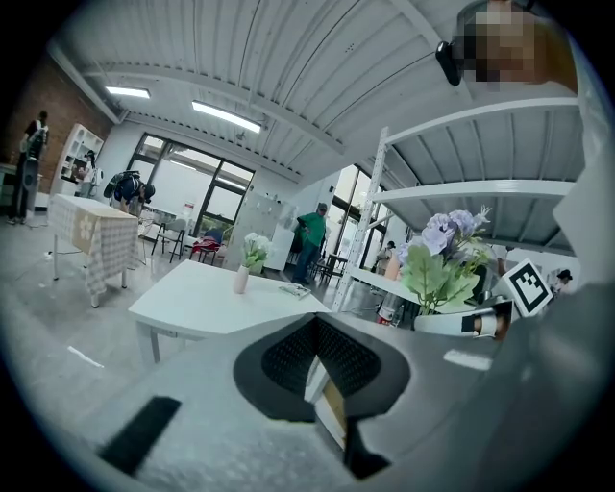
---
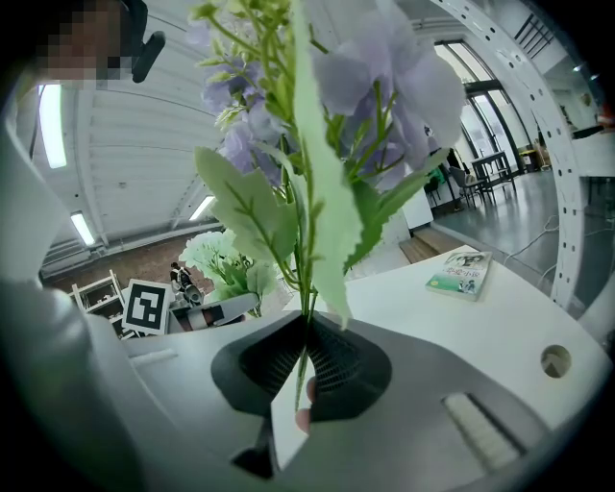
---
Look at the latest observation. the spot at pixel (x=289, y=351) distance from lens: 0.3 feet
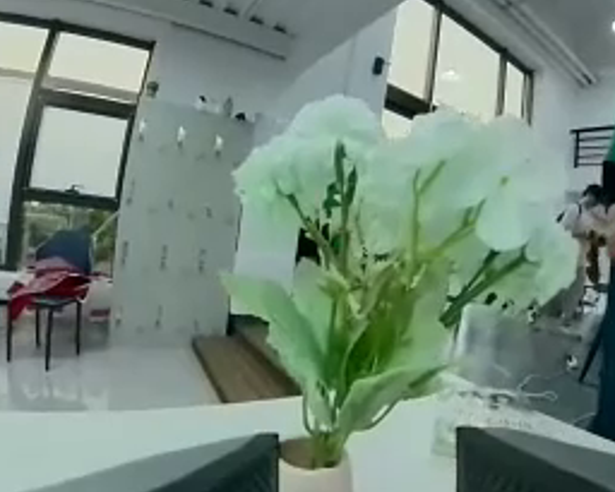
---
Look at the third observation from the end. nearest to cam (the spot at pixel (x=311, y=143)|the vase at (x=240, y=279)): The vase at (x=240, y=279)
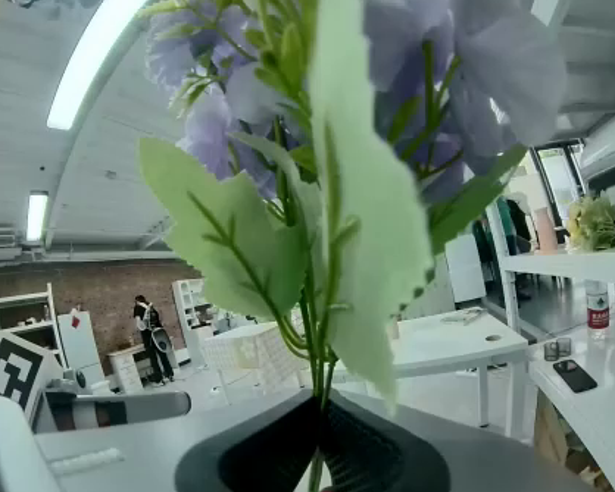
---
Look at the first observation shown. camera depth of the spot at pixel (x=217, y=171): 10.5 feet
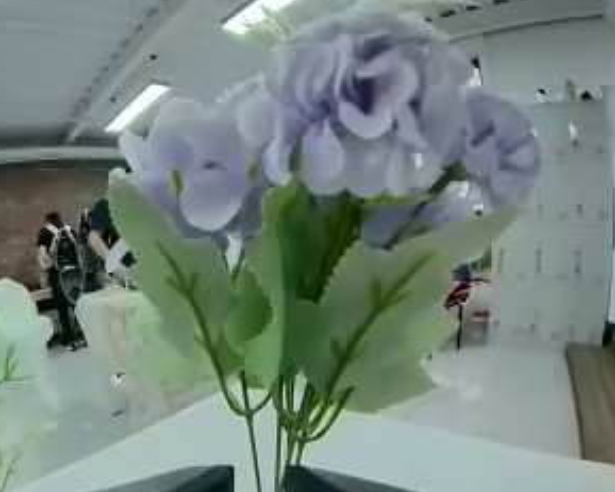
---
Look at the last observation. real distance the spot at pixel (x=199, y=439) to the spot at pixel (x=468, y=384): 6.4 feet
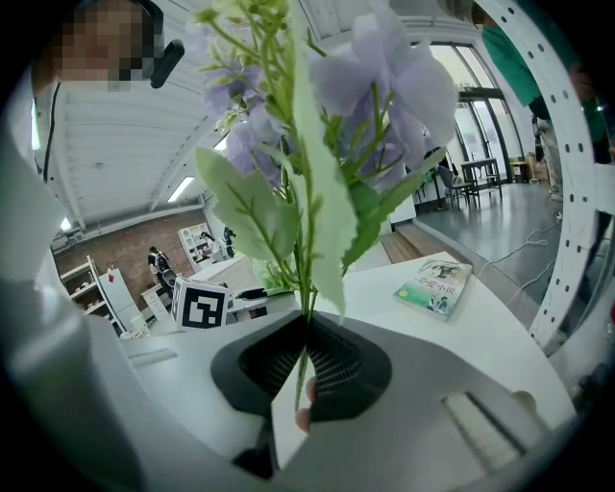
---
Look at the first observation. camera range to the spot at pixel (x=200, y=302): 1.4 feet
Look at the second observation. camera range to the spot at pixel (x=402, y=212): 8.0 feet
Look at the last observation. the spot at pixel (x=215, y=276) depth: 4.1 feet
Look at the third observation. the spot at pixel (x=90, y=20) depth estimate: 8.9 feet
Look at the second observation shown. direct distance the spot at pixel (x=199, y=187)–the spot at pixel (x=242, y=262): 10.5 feet
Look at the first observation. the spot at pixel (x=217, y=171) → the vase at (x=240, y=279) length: 12.9 feet
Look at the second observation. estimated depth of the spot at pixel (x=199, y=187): 7.9 feet
